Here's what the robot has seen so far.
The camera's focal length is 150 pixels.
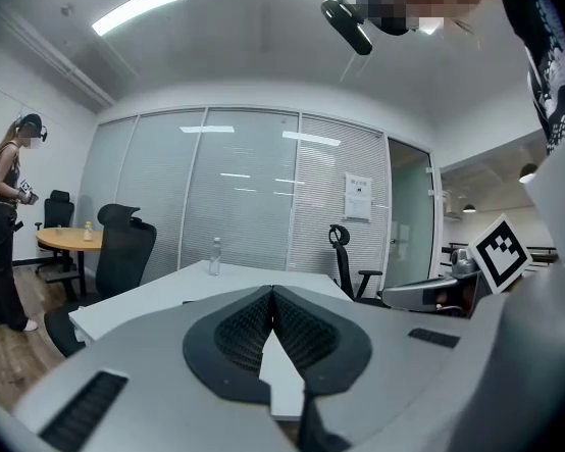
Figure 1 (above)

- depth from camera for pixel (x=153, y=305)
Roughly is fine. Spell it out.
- forty-three centimetres
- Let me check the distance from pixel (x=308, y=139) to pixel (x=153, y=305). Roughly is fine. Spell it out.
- one hundred seventy-nine centimetres
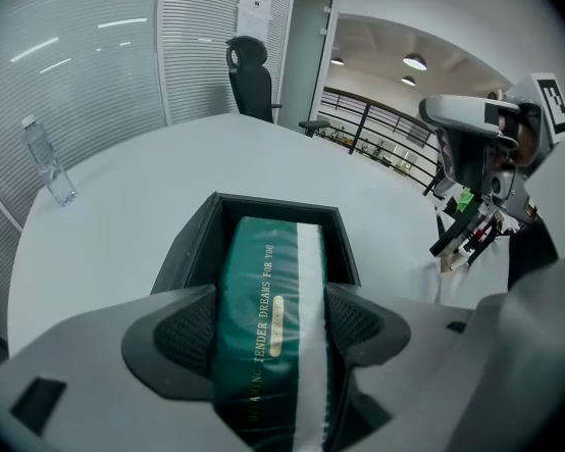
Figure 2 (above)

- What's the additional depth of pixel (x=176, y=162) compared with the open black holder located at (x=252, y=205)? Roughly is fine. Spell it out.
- seventeen centimetres
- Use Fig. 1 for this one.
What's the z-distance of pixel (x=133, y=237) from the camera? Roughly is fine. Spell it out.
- sixty-six centimetres
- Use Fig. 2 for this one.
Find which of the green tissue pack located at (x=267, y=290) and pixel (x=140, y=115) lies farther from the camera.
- pixel (x=140, y=115)
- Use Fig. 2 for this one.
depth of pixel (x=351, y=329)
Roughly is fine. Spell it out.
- seven centimetres
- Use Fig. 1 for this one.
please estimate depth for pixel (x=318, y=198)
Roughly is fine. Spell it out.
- one hundred fifty centimetres
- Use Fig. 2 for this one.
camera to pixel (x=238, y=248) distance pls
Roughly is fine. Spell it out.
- ten centimetres
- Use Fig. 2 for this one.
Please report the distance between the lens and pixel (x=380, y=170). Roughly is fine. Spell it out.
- forty-seven centimetres
